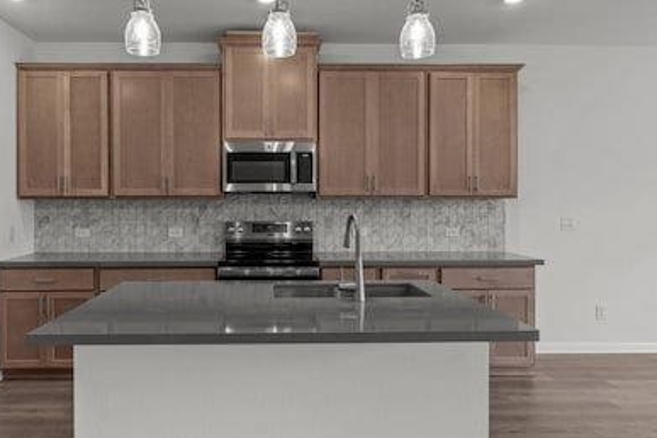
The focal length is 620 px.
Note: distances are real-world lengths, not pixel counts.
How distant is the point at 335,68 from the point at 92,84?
1857 millimetres

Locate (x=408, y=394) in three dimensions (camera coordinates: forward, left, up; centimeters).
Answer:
(237, -29, -65)

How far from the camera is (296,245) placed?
16.6 ft

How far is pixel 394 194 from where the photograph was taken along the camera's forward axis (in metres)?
4.84

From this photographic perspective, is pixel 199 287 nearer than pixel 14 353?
Yes

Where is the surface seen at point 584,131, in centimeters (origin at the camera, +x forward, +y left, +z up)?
(536, -214, 74)

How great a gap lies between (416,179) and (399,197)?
0.24 m

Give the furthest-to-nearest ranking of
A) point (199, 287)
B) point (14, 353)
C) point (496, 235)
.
point (496, 235) → point (14, 353) → point (199, 287)

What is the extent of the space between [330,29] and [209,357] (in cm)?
314

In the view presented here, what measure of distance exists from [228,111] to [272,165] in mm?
523

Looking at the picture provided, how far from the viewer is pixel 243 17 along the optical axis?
14.2 feet

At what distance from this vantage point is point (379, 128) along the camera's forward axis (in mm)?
4793

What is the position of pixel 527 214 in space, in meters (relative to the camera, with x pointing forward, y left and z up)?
(5.33, -1.65, 0.04)

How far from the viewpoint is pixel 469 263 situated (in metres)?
4.57

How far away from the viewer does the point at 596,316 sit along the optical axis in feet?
17.7

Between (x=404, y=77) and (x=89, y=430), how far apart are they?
3.49 m

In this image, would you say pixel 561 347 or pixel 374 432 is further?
pixel 561 347

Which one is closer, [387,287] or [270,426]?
[270,426]

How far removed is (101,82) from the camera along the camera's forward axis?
4576 mm

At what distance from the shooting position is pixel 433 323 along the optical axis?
2.13 metres

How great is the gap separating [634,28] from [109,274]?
431 centimetres

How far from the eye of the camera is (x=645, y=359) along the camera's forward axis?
5228mm

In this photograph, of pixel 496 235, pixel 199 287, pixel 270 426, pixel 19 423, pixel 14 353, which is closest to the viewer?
pixel 270 426
